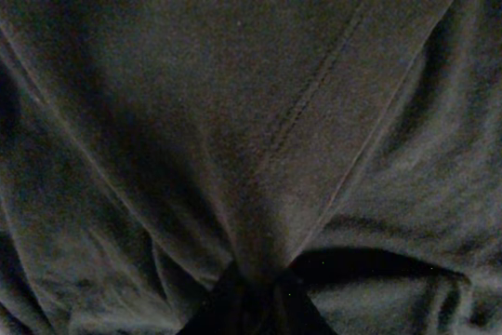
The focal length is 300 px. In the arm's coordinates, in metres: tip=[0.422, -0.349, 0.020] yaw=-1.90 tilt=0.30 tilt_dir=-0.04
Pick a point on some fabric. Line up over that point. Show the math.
Fabric: at (257, 167)
Where the gripper would land: (257, 268)
Gap right in the picture ≈ -0.001 m
Gap up in the picture ≈ 0.034 m
Picture right, in the arm's axes = (cos(yaw), sin(yaw)) = (cos(-1.90), sin(-1.90)) = (-0.323, -0.946)
Picture up, in the arm's axes = (-sin(yaw), cos(yaw)) = (0.946, -0.323)
Move = gap right × picture right + gap up × picture up = -0.001 × (-0.323, -0.946) + 0.034 × (0.946, -0.323) = (0.032, -0.010) m
New position = tip + move = (0.422, -0.349) + (0.032, -0.010) = (0.454, -0.359) m
Length of the move = √(0.032² + (-0.010)²) = 0.034 m
Lined up before the move (within 0.02 m)? 0.034 ≥ 0.02, so no
